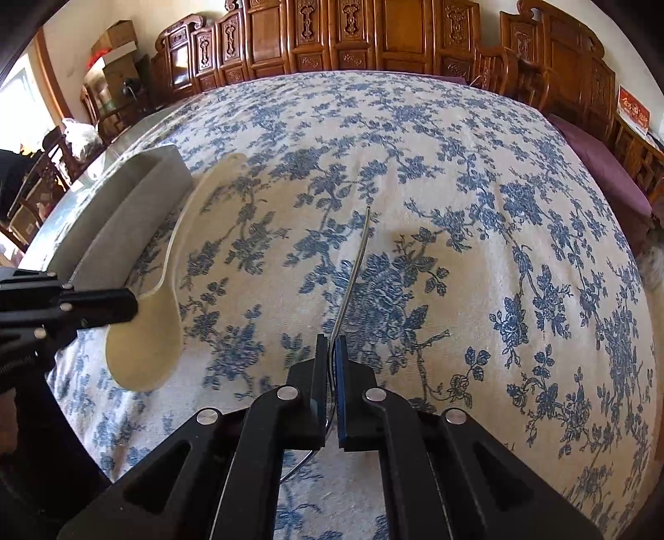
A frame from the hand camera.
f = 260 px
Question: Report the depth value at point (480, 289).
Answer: ~147 mm

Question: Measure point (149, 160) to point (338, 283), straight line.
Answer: ~306 mm

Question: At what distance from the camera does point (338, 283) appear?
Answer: ~161 mm

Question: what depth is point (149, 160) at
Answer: ~248 mm

